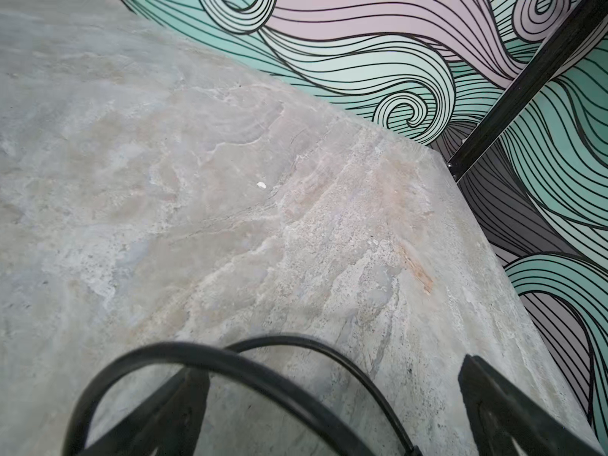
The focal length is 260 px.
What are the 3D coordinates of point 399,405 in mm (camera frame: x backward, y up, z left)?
(-162, -108, -63)

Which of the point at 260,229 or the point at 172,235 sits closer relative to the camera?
the point at 172,235

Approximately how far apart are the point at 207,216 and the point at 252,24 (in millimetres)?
342

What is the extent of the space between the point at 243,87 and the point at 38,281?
11.72 inches

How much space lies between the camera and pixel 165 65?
1.064 ft

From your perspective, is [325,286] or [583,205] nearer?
[325,286]

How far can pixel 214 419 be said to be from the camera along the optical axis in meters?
0.13

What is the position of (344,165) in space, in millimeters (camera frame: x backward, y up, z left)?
(-328, 76, -56)

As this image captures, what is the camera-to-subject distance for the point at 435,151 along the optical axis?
0.47 meters

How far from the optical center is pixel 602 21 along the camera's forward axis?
1.026 ft

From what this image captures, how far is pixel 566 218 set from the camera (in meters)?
0.31

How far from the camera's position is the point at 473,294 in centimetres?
25.3

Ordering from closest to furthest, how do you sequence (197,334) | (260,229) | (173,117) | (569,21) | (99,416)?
(99,416), (197,334), (260,229), (173,117), (569,21)

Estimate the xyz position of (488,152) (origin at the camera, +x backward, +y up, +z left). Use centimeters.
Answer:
(-45.3, 13.7, -35.8)

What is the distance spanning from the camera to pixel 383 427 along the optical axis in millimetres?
151

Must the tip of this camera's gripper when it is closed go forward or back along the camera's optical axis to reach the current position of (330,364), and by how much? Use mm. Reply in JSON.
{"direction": "forward", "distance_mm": 71}

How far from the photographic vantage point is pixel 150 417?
7.0 centimetres

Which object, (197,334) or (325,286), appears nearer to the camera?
(197,334)

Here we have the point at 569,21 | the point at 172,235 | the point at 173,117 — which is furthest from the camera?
the point at 569,21

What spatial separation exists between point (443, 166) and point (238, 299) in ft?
1.41

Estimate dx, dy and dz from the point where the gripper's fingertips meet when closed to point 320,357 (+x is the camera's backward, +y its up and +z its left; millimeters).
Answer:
(-72, -29, -1)

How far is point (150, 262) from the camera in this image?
17.3 centimetres

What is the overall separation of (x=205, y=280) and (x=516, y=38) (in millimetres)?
547

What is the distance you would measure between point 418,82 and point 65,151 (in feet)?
1.55

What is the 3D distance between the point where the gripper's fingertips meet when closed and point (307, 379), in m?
0.07

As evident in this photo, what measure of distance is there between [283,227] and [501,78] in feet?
1.56

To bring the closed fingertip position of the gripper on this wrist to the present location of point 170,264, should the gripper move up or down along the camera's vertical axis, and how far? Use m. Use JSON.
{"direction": "up", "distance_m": 0.027}
